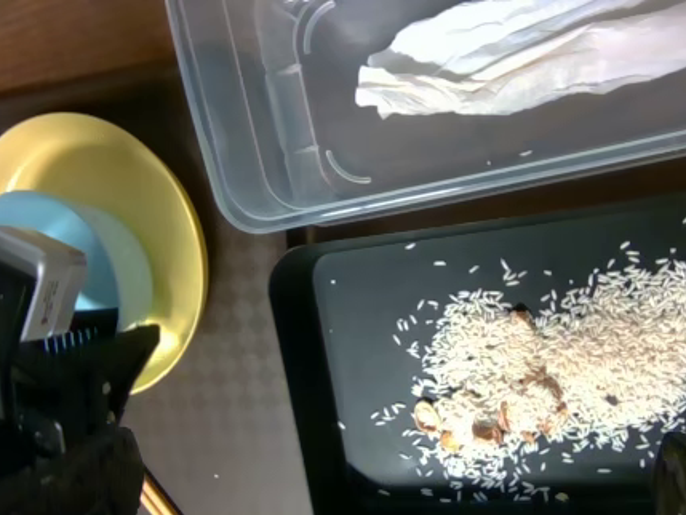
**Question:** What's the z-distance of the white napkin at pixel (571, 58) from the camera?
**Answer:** That's 24.5 cm.

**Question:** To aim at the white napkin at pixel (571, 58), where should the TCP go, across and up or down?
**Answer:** Approximately 8.5 cm right and 6.8 cm up.

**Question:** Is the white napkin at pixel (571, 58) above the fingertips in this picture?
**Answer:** Yes.

